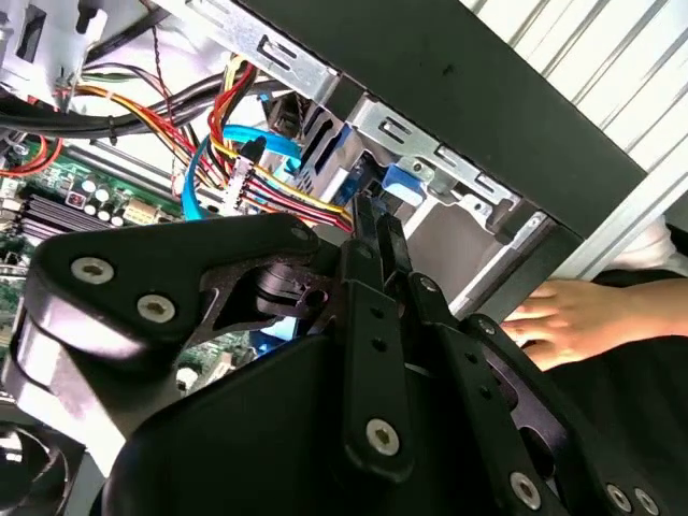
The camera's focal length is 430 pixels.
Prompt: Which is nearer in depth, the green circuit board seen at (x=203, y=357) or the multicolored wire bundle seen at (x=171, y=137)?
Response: The multicolored wire bundle is nearer the lens.

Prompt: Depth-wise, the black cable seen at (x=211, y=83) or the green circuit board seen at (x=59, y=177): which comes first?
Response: Should be the black cable.

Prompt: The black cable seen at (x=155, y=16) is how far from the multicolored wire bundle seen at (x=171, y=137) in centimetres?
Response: roughly 8.5 cm

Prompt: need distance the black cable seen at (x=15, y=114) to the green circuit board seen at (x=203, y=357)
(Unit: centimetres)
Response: Roughly 26.8 cm.

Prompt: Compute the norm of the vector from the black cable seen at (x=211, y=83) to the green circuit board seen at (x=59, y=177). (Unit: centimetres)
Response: I'd say 14.3 cm.

